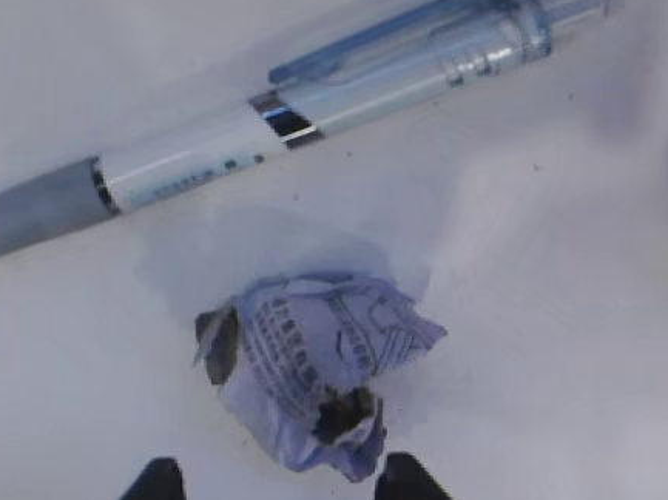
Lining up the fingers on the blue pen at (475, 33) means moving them four centimetres right and six centimetres up.
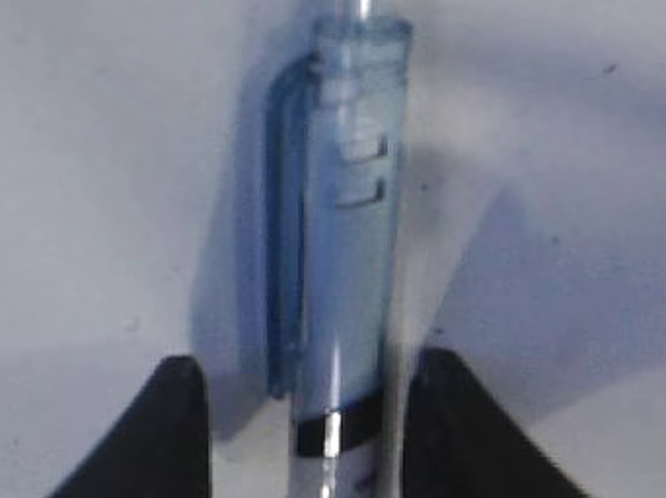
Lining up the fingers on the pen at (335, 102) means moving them zero centimetres right and four centimetres up.
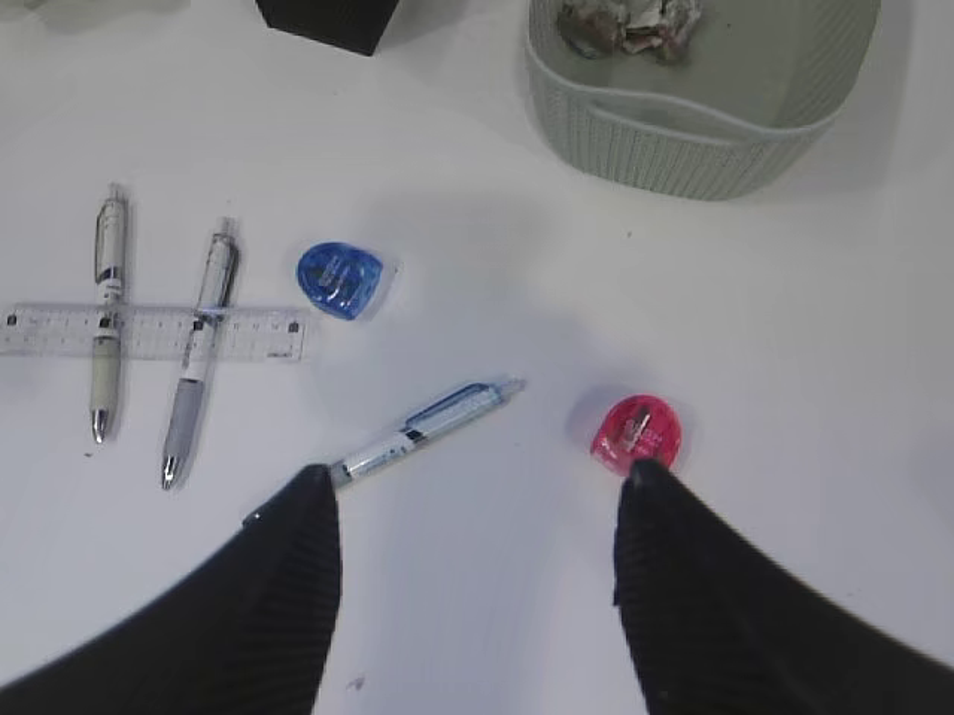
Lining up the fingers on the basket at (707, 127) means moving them eleven centimetres right and two centimetres up.
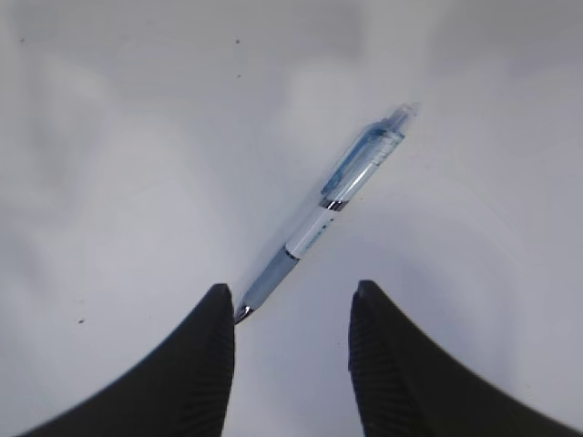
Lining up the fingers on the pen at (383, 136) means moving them five centimetres right and one centimetre up.
